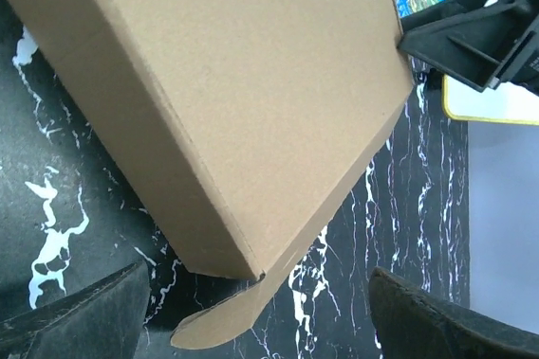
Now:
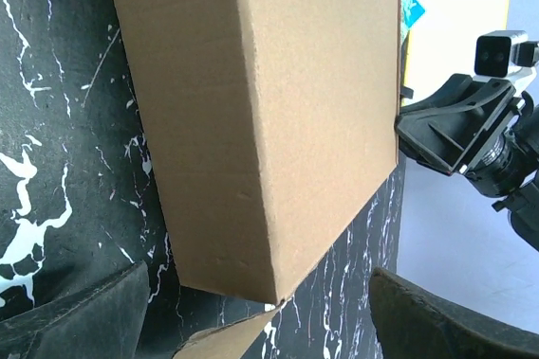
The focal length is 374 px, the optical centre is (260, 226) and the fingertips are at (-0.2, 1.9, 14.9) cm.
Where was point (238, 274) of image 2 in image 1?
[221, 259]
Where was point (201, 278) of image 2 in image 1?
[200, 267]
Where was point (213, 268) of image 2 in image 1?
[204, 257]
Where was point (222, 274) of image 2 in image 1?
[211, 261]
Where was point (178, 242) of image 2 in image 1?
[173, 240]
